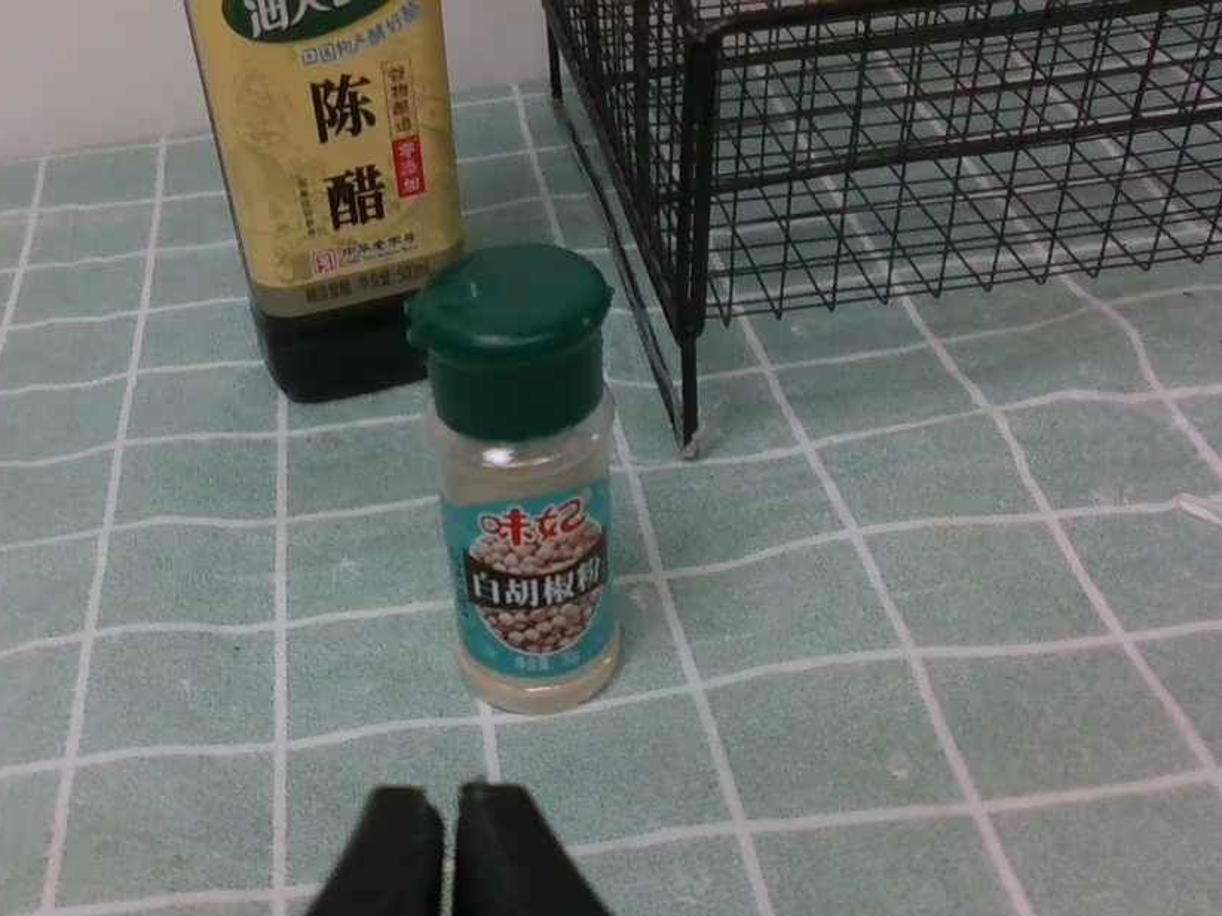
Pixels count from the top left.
Q: The shaker located at (x=523, y=483): how wide?
A. 3.4 cm B. 5.0 cm
A: A.
Q: Depth of the shaker located at (x=523, y=483) from the viewer?
A. 12.5 cm B. 25.9 cm
A: B.
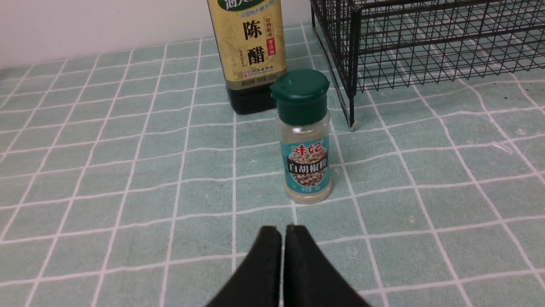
Q: Depth of the shaker located at (x=304, y=137) from the viewer?
A. 25.8 cm B. 51.8 cm
A: A.
